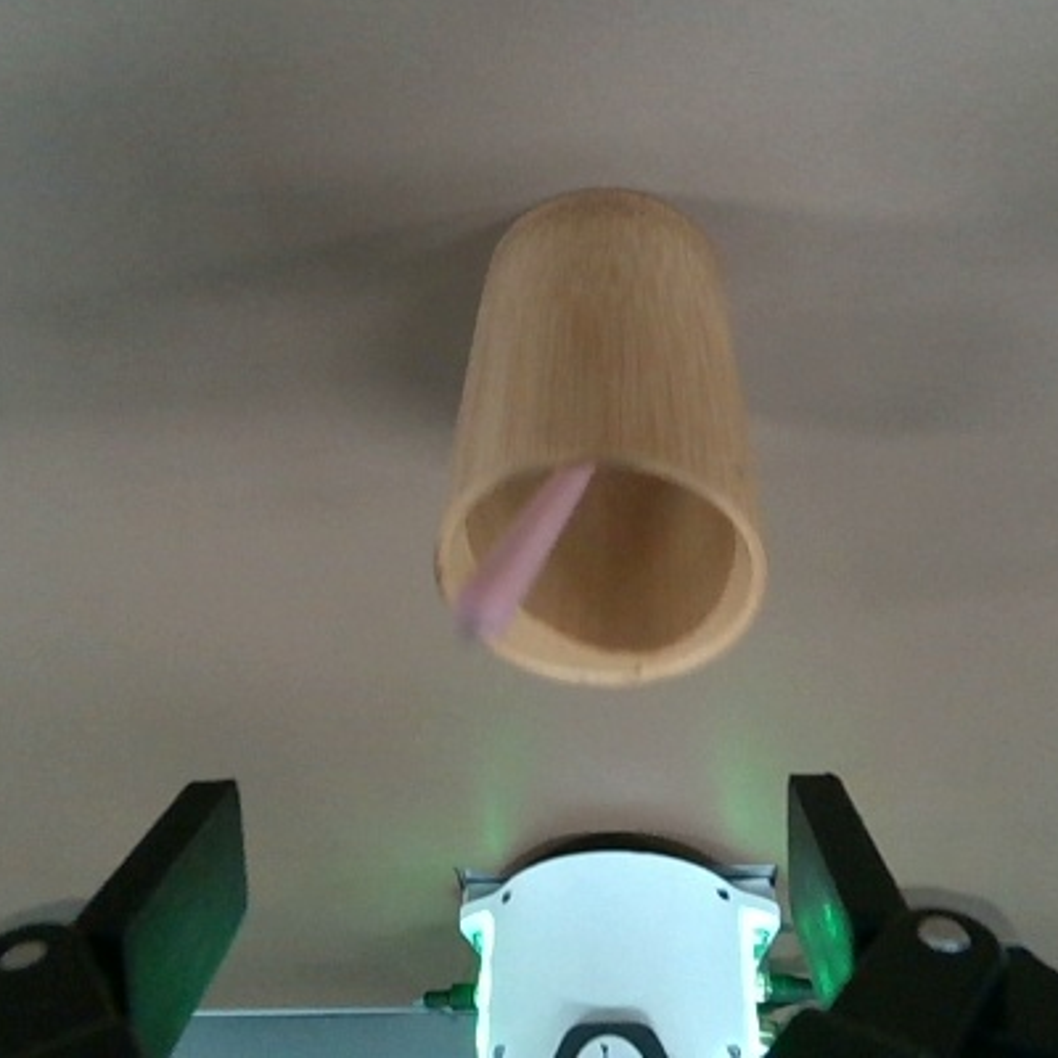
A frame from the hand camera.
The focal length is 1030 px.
nearest to cam (the tan cup located at 599,363|the pale-pink chopstick located at 501,583)	pale-pink chopstick
grip width for the tan cup located at 599,363 (centimetres)	8
the tan cup located at 599,363 length (centimetres)	15
